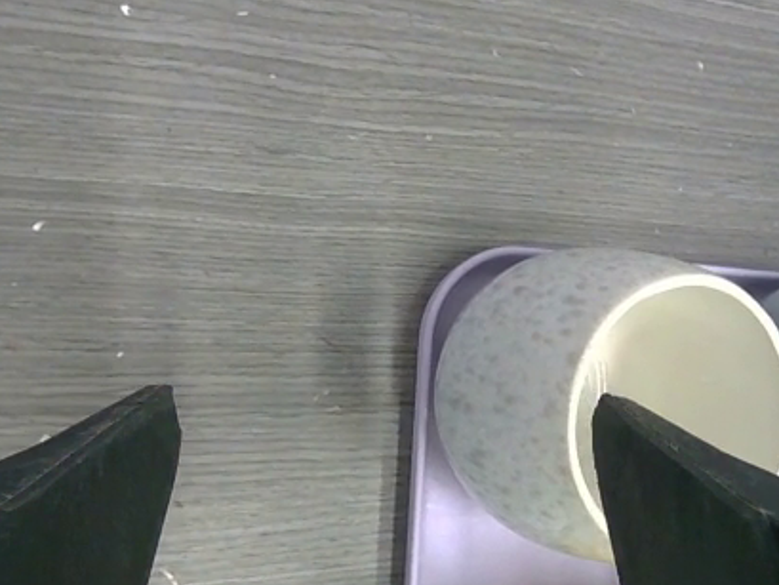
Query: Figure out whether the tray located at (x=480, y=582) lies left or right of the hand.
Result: Right
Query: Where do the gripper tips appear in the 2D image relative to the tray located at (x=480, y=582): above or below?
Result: Above
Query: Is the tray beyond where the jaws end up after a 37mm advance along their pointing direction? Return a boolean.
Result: False
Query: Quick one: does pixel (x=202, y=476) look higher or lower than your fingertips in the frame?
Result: Lower
